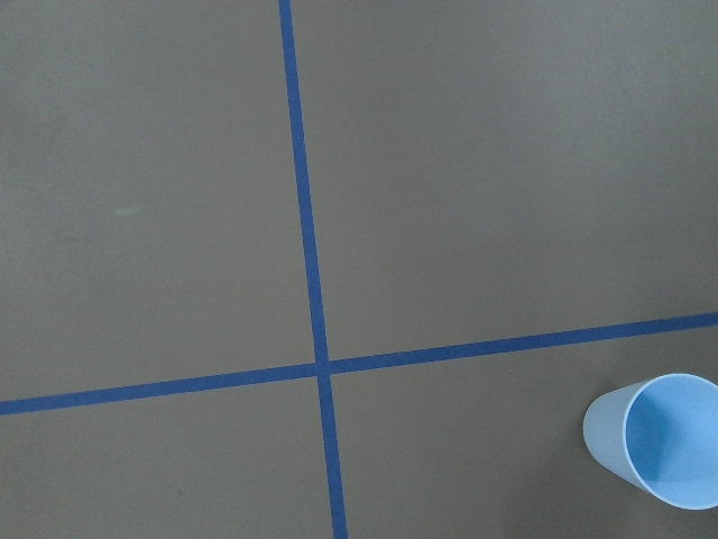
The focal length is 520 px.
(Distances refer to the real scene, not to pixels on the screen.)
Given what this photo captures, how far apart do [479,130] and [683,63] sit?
0.630 ft

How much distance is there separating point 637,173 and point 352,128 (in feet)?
0.788

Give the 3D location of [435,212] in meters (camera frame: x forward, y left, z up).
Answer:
(0.425, -0.063, 0.048)

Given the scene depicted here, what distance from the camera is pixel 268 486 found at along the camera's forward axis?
0.385 meters

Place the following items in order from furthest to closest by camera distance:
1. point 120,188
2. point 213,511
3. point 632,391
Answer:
point 120,188
point 213,511
point 632,391

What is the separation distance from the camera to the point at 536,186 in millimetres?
430

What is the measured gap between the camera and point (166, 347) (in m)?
0.404

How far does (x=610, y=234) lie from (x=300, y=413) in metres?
0.286

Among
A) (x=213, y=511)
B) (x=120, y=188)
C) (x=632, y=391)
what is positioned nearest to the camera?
(x=632, y=391)

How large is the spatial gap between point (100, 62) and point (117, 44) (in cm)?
2.2

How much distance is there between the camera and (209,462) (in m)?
0.388

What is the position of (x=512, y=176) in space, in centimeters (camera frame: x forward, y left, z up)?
(43.1, -12.7, 7.9)

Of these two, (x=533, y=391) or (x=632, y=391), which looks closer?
(x=632, y=391)

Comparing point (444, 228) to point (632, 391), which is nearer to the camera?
point (632, 391)

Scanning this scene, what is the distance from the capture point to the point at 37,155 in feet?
1.423

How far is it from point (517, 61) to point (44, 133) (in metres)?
0.409

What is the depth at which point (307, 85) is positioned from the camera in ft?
1.465

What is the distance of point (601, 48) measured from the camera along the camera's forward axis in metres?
0.454

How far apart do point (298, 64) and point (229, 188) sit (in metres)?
0.125

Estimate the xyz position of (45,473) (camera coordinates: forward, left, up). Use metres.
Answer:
(0.386, 0.233, -0.150)

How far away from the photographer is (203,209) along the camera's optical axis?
425 millimetres

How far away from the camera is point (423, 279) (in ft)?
1.362

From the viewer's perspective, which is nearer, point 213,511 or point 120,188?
point 213,511
